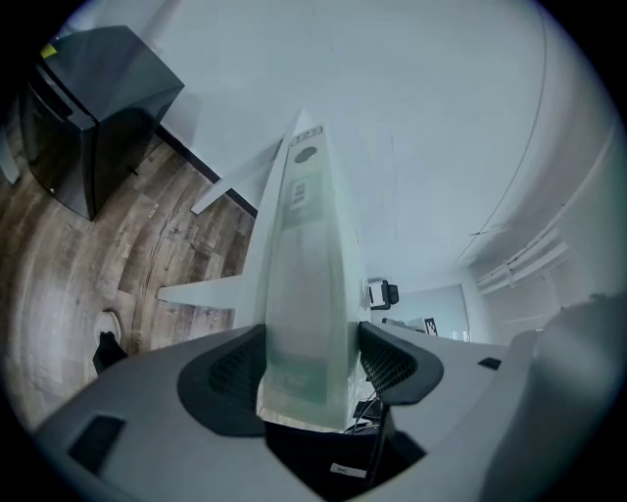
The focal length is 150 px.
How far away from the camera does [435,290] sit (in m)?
2.151

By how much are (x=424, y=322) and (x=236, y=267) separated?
105.0 centimetres

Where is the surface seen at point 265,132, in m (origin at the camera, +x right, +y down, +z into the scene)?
(-0.234, -0.601, 0.607)

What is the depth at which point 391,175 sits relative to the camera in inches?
29.89

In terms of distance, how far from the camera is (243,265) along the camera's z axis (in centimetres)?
102.6

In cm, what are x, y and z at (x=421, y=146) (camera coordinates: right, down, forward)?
(57.1, -55.6, 57.3)

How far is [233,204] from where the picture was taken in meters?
1.052

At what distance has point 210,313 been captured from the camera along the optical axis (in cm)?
71.2

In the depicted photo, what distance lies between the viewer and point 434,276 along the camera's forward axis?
2263mm

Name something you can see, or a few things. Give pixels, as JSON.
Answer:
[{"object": "board", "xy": [304, 256]}]

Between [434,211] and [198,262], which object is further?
[434,211]

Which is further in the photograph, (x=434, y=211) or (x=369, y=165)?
(x=434, y=211)

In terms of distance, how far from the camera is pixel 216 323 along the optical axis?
28.44 inches

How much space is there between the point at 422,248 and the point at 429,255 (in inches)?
11.00

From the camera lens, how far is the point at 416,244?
1.391 meters

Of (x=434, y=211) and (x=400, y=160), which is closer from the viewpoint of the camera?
(x=400, y=160)

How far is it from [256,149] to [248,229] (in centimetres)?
63.4

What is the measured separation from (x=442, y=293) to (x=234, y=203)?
3.238 metres
